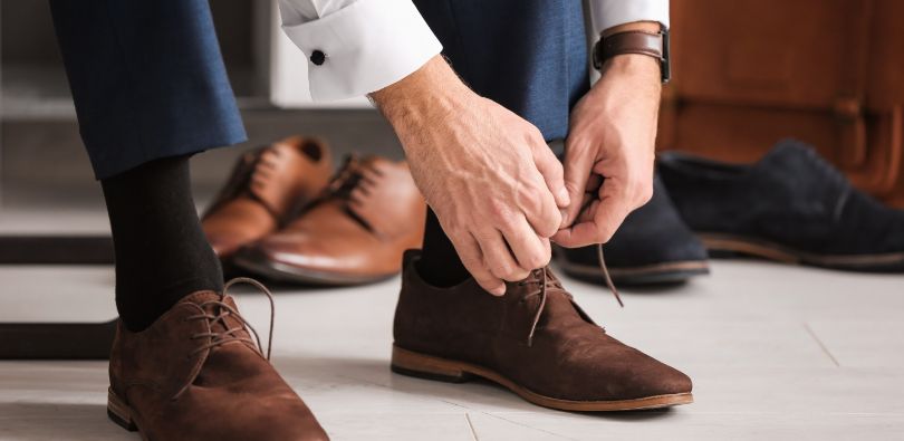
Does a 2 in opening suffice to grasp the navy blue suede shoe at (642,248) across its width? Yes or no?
no
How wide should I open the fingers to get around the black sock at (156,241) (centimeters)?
Somewhere near 7.4 cm.
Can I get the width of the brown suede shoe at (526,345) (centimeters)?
That'd be about 11.1 cm.
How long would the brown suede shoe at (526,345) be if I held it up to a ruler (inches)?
10.4 in or so.
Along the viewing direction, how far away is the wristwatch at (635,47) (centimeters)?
Estimated at 155.2 cm.
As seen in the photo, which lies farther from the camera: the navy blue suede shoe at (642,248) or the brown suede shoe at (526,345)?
The navy blue suede shoe is deeper.
